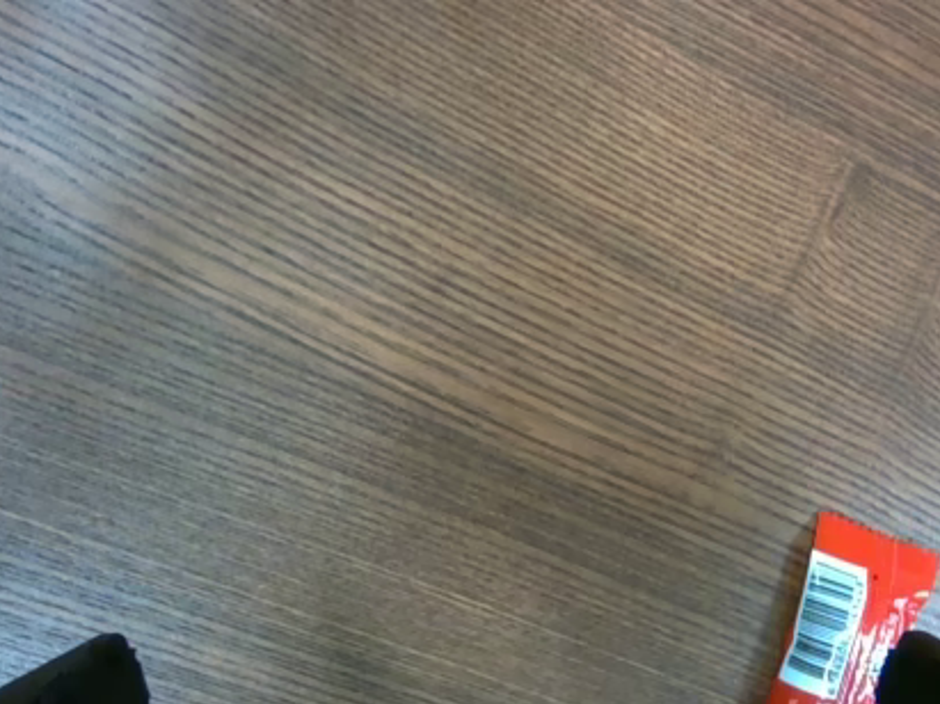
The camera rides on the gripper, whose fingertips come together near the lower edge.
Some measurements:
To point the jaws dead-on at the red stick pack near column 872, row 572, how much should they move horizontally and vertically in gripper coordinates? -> It's 8.8 cm to the right and 4.3 cm down.
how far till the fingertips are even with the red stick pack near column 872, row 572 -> About 7.6 cm along the axis.
